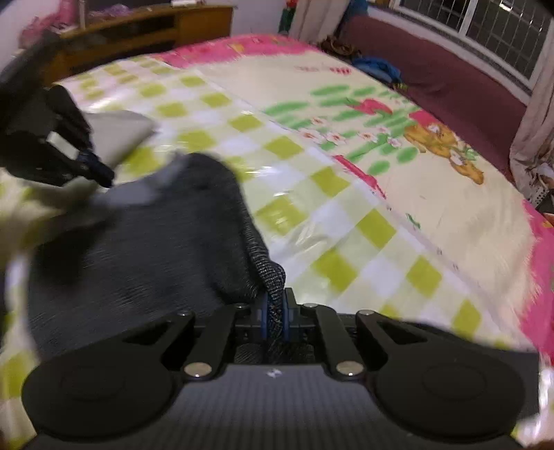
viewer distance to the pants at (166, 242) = 27 cm
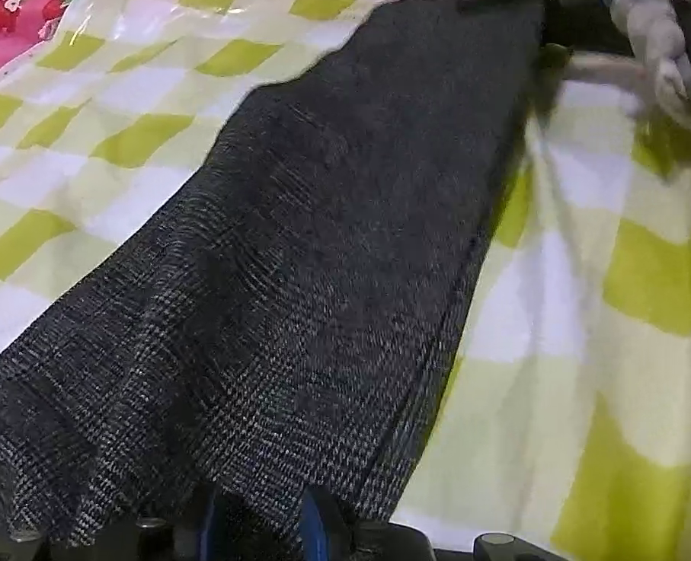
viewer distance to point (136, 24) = 49 cm
